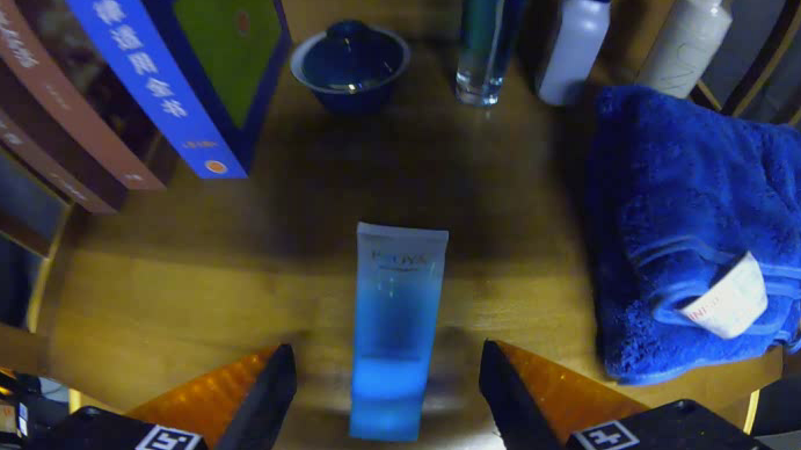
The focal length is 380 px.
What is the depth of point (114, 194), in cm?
22.3
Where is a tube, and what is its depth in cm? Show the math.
Location: (395, 327)
Edges: (354, 330), (434, 338)
Span in pixels = √((434 - 354)² + (338 - 330)²) = 80 px
Physical span ≈ 3.3 cm
Distance = focal length · physical span / span in pixels = 380 · 3.3 / 80 = 15.7 cm
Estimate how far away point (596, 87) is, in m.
0.264
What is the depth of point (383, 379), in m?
0.143
